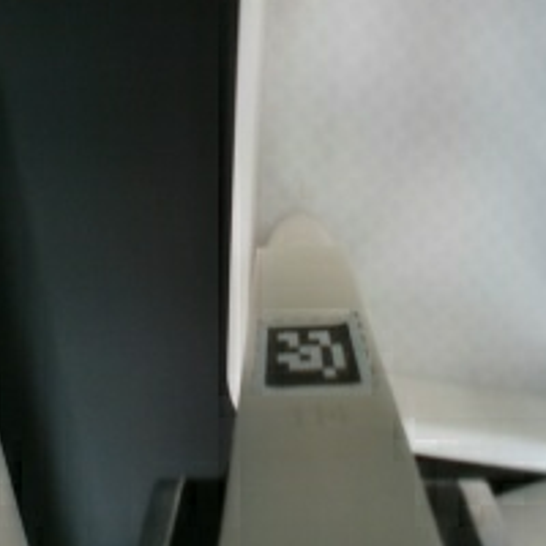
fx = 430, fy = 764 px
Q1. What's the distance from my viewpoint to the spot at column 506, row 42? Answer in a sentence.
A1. It's 16.1 cm away.

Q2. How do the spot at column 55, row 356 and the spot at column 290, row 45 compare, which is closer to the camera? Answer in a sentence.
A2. I'd say the spot at column 290, row 45.

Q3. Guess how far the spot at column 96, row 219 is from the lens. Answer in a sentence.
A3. It's about 18.2 cm away.

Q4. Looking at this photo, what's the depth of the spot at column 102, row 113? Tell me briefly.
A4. Estimated at 17.5 cm.

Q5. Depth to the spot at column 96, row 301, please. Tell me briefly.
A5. 18.8 cm.

